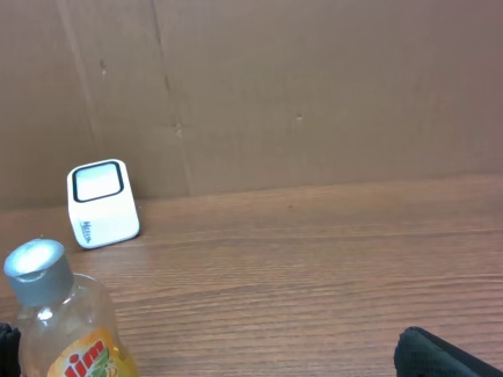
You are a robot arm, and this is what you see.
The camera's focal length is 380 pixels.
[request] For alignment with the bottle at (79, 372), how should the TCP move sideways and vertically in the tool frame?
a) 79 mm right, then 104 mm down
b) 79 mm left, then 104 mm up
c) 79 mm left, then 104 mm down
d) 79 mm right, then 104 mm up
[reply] c
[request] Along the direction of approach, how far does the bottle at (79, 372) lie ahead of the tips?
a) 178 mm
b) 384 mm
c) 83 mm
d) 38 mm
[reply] c
